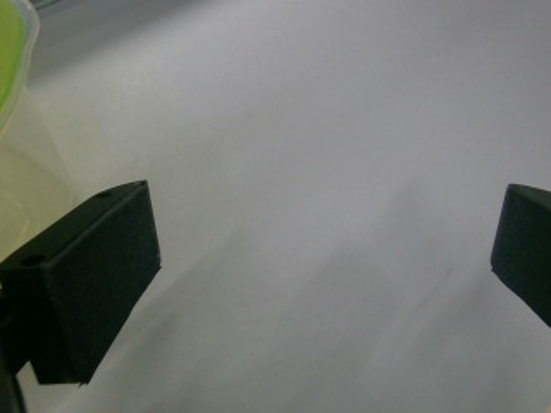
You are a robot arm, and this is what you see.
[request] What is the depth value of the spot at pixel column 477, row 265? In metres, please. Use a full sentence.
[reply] The depth of the spot at pixel column 477, row 265 is 0.125 metres.
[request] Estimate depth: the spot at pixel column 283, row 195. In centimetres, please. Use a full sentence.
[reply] The depth of the spot at pixel column 283, row 195 is 13.7 centimetres.
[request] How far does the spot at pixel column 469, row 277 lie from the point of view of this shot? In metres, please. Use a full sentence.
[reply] From the viewpoint of this photo, the spot at pixel column 469, row 277 is 0.123 metres away.
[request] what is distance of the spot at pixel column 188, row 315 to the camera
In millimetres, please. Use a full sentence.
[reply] The spot at pixel column 188, row 315 is at a depth of 116 millimetres.
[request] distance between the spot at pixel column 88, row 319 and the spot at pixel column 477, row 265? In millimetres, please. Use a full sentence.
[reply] Measured in 3D, the distance from the spot at pixel column 88, row 319 to the spot at pixel column 477, row 265 is 119 millimetres.
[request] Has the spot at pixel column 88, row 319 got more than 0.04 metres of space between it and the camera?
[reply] Yes
